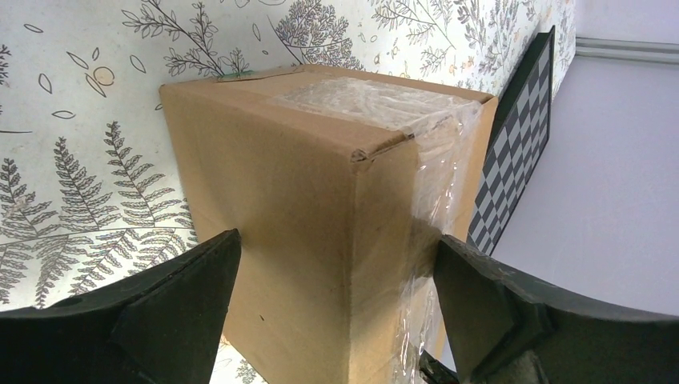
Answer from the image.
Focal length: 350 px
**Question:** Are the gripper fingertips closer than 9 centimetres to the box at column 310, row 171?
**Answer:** yes

